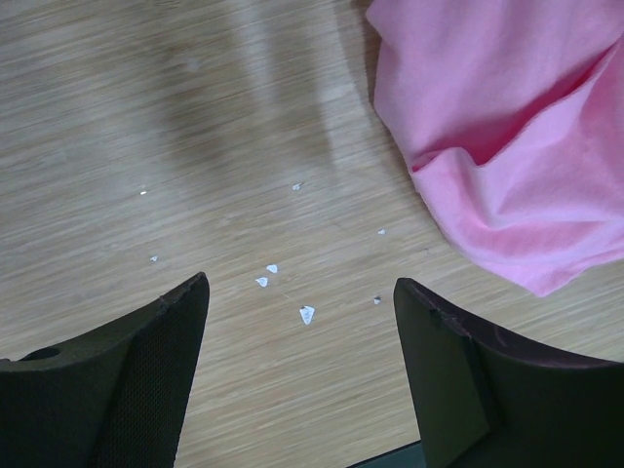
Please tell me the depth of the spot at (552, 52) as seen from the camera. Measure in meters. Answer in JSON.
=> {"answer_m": 0.143}
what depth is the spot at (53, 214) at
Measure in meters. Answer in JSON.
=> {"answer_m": 0.172}
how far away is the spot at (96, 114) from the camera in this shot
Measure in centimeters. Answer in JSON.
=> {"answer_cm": 15.4}
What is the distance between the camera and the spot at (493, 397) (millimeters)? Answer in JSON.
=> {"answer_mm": 73}
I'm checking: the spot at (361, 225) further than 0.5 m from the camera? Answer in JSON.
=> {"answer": false}
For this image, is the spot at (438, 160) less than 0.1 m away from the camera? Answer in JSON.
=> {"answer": false}
